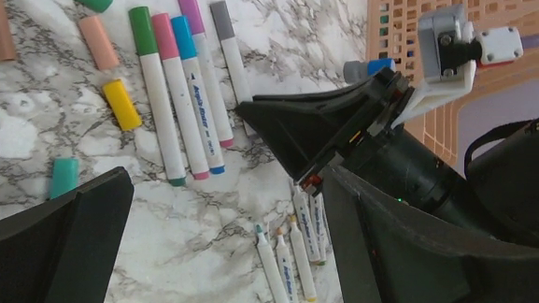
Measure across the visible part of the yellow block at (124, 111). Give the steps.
Actual size ~ 3.1 cm
Opposite edges: (110, 82), (133, 128)
Size in the image = sqrt((133 - 110)**2 + (128 - 82)**2) = 51 px
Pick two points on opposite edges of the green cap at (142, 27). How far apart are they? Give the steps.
Actual size ~ 2.9 cm
Opposite edges: (138, 8), (148, 53)
Size in the image = sqrt((148 - 138)**2 + (53 - 8)**2) = 46 px
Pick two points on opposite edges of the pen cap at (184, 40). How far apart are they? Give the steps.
Actual size ~ 2.8 cm
Opposite edges: (178, 17), (189, 57)
Size in the image = sqrt((189 - 178)**2 + (57 - 17)**2) = 41 px
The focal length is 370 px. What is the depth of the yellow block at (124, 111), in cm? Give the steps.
Depth = focal length * actual size / size in the image = 370 * 3.1 / 51 = 22.5 cm
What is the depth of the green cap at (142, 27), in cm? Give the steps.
Depth = focal length * actual size / size in the image = 370 * 2.9 / 46 = 23.3 cm
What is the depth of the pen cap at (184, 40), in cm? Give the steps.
Depth = focal length * actual size / size in the image = 370 * 2.8 / 41 = 25.3 cm
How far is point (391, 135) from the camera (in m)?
0.23
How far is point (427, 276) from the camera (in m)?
0.07
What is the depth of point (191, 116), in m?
0.26
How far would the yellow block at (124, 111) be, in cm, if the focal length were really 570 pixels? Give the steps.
Depth = focal length * actual size / size in the image = 570 * 3.1 / 51 = 34.6 cm
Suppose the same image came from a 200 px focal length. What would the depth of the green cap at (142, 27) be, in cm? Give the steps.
Depth = focal length * actual size / size in the image = 200 * 2.9 / 46 = 12.6 cm
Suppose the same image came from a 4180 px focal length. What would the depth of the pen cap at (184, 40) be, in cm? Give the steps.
Depth = focal length * actual size / size in the image = 4180 * 2.8 / 41 = 285.5 cm
